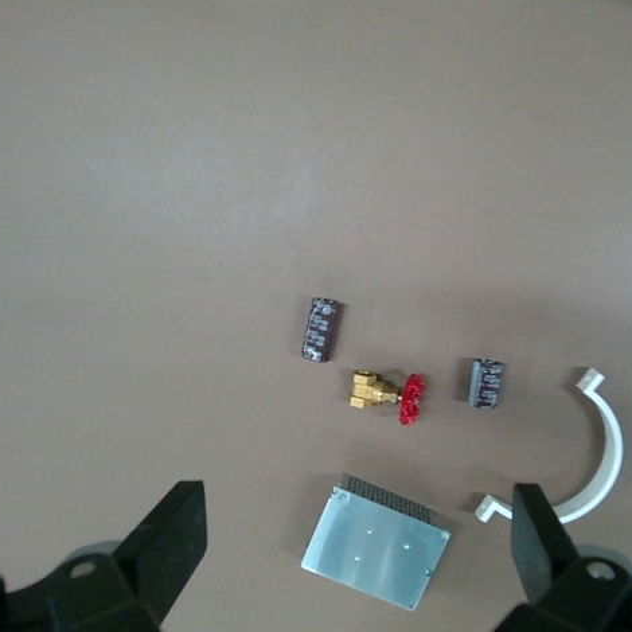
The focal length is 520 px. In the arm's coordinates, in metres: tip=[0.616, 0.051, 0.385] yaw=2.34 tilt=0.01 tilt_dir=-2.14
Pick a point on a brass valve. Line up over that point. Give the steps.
Brass valve: pixel (370, 390)
Spot straight below the gripper: (383, 344)
Offset right in the image ≈ -0.013 m
Offset up in the image ≈ -0.044 m
Image right, in the arm's axes = (cos(yaw), sin(yaw)) = (cos(2.34), sin(2.34)) = (-0.696, 0.718)
Image up, in the arm's axes = (-sin(yaw), cos(yaw)) = (-0.718, -0.696)
Move = offset right * image right + offset up * image up = -0.013 * (-0.696, 0.718) + (-0.044) * (-0.718, -0.696) = (0.041, 0.021) m
Target = tip + move = (0.616, 0.051) + (0.041, 0.021) = (0.657, 0.072) m
Length of the move = sqrt(0.041^2 + 0.021^2) = 0.046 m
Lined up before moving (within 0.02 m)? 0.046 >= 0.02, so no
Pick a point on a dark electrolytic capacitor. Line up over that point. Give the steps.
Dark electrolytic capacitor: pixel (487, 370)
Spot straight below the gripper: (383, 344)
Offset right in the image ≈ 0.105 m
Offset up in the image ≈ -0.025 m
Image right, in the arm's axes = (cos(yaw), sin(yaw)) = (cos(2.34), sin(2.34)) = (-0.696, 0.718)
Image up, in the arm's axes = (-sin(yaw), cos(yaw)) = (-0.718, -0.696)
Move = offset right * image right + offset up * image up = 0.105 * (-0.696, 0.718) + (-0.025) * (-0.718, -0.696) = (-0.055, 0.093) m
Target = tip + move = (0.616, 0.051) + (-0.055, 0.093) = (0.561, 0.144) m
Length of the move = sqrt((-0.055)^2 + 0.093^2) = 0.108 m
Lined up before moving (within 0.02 m)? 0.108 >= 0.02, so no
